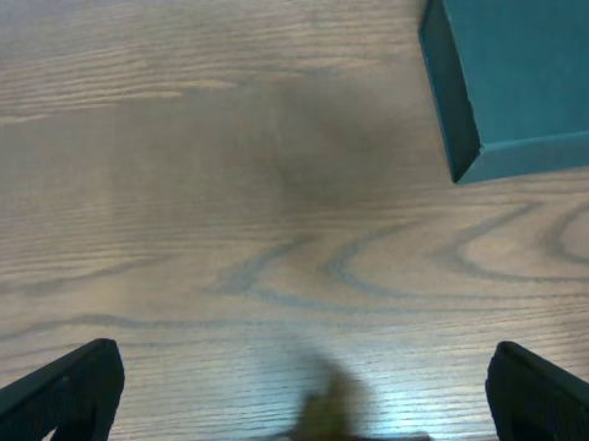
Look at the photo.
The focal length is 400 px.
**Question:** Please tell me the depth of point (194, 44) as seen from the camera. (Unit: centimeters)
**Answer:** 46.3 centimeters

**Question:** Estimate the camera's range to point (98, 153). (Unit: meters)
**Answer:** 0.440 meters

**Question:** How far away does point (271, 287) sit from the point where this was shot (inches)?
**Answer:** 15.1 inches

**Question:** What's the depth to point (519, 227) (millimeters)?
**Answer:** 375 millimeters

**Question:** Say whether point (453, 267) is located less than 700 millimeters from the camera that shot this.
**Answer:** Yep

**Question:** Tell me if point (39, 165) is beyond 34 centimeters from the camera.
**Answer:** Yep

